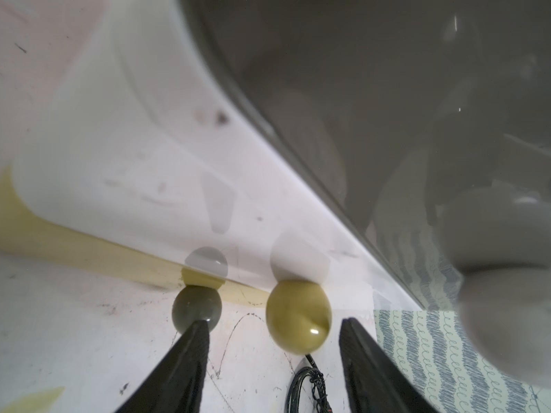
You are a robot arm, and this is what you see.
So how far away from us is the point at (357, 383) in this picture? (in cm) Just the number.
8.2

Who's farther from the camera here, the point at (153, 372) or the point at (297, 375)?
point at (297, 375)

Which has the larger distance to the camera, the point at (98, 281) or the point at (0, 338)?
point at (98, 281)

How far away from the viewer does the point at (102, 276) sit? (in cm) Just the number.
13.3

Please verify whether the lens is less than 8 cm from the point at (234, 383).
no

Distance of the point at (102, 276) relative to the point at (357, 383)? (in cm) Just the number.
13.9

